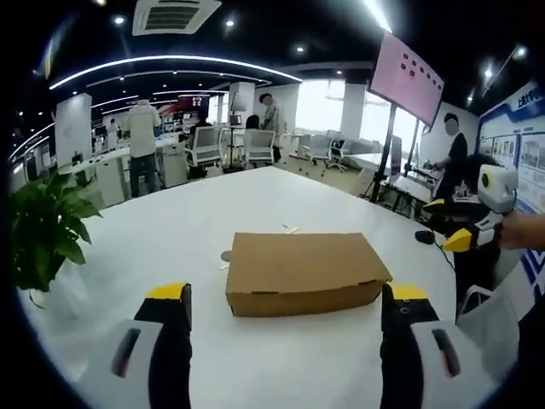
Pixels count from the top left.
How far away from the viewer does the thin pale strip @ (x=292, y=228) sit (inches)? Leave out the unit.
21.9
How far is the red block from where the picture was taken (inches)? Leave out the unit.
not in frame
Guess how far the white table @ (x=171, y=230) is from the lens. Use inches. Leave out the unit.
19.6
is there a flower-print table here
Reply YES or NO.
NO
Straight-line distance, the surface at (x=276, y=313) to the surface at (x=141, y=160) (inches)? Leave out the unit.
100.5
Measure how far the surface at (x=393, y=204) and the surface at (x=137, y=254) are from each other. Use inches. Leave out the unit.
88.4
